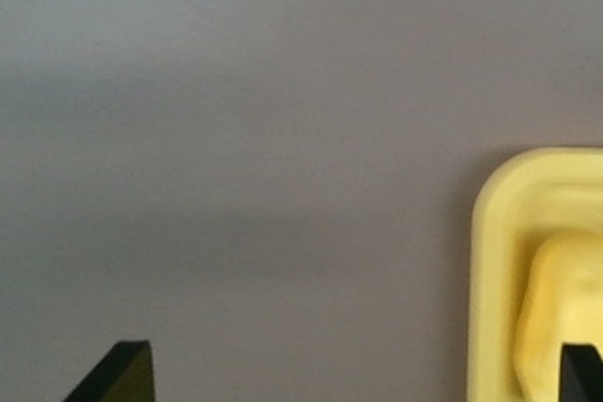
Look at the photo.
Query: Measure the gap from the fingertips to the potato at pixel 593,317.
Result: 18.3 cm
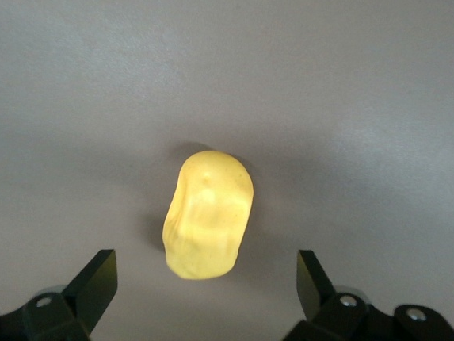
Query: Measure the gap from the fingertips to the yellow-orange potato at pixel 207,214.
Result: 3.0 cm
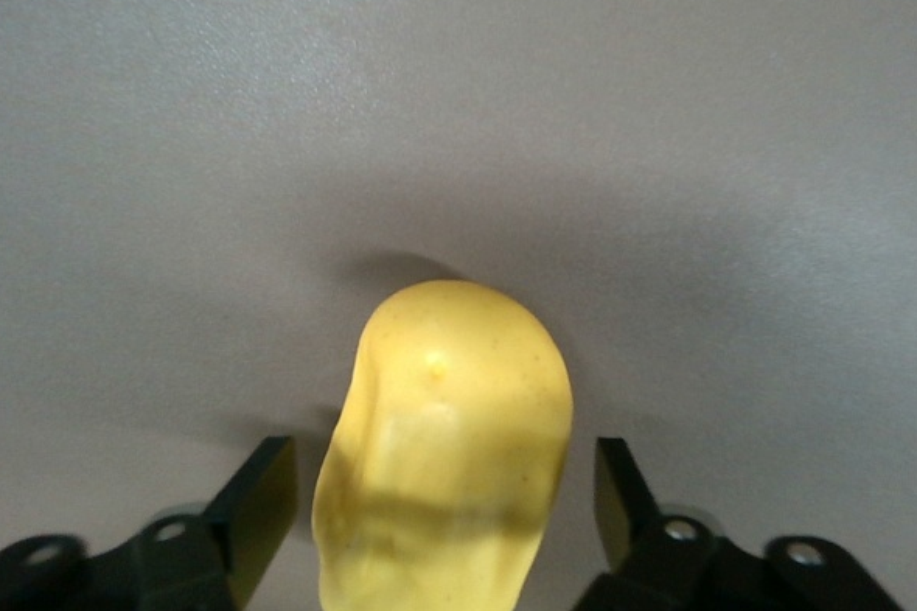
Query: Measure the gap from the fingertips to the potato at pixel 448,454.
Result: 5.0 cm
